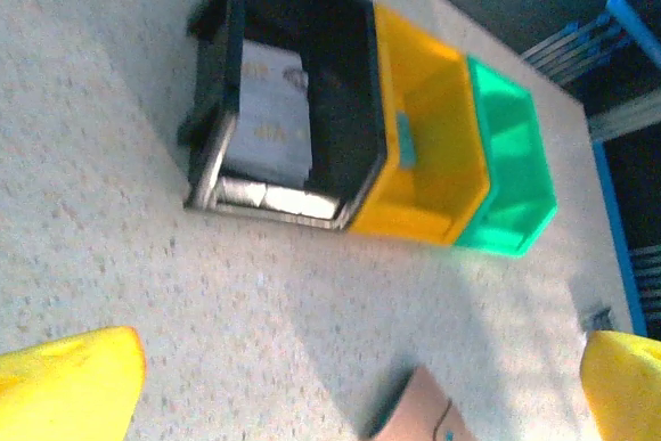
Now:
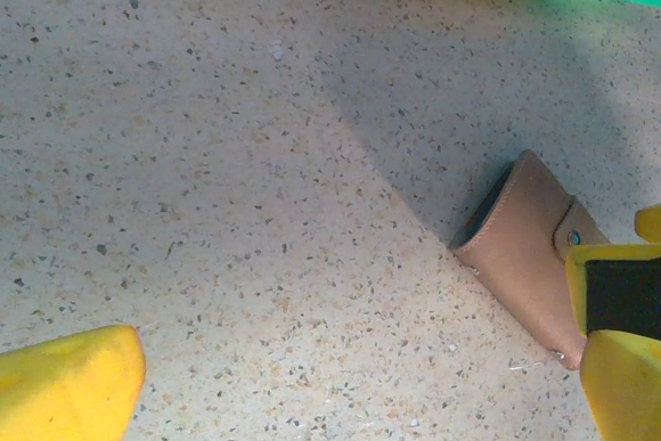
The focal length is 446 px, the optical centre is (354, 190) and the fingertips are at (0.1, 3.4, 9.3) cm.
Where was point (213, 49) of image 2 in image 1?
[218, 278]
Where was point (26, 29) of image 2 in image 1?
[99, 260]
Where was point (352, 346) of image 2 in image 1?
out of view
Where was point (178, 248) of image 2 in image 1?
[168, 435]
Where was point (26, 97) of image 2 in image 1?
[88, 310]
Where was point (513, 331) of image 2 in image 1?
out of view
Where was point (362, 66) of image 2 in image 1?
[315, 293]
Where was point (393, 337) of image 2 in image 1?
out of view
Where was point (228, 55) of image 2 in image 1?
[227, 282]
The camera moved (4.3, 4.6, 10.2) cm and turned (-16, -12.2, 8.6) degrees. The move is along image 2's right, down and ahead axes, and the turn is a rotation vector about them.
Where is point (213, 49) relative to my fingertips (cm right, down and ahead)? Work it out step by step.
Same point in image 1: (218, 278)
Lens distortion: small
Corrected for the turn = (218, 278) rotated by (16, 12.2, -8.6) degrees = (323, 163)
Disparity in y = 163 - 49 = 114 px
Pixels from centre = 163 - 190 = -27 px
Depth = (focal length · move down - pixels from centre · move ahead) / disparity = (446 · 4.6 - (-27) · 10.2) / 114 = (2051.6 - (-275.4)) / 114 = 2327 / 114 = 20.4 cm
Right of the camera = (x - centre x) · depth / focal length = (213 - 354) · 20.4 / 446 = -6.4 cm
Down from the camera = (y - centre y) · depth / focal length = (49 - 190) · 20.4 / 446 = -6.4 cm
Offset = (right, down, depth) - fingertips = (-6.4, -6.4, 20.4) - (0.1, 3.4, 9.3) = (-6.5, -9.8, 11.1) cm
If I closed now, would that point be between the fingertips? no
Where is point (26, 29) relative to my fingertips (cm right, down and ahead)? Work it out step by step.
Same point in image 1: (99, 260)
Lens distortion: small
Corrected for the turn = (99, 260) rotated by (16, 12.2, -8.6) degrees = (218, 161)
Disparity in x = 218 - 26 = 192 px
Pixels from centre = 218 - 354 = -136 px
Depth = (focal length · move right - pixels from centre · move ahead) / disparity = (446 · 4.3 - (-136) · 10.2) / 192 = (1917.8 - (-1387.2)) / 192 = 3305 / 192 = 17.2 cm
Right of the camera ≈ -12.8 cm
Down from the camera ≈ -6.3 cm
Offset = (right, down, depth) - fingertips = (-12.8, -6.3, 17.2) - (0.1, 3.4, 9.3) = (-12.9, -9.7, 7.9) cm
If I closed now, would that point be between the fingertips? no
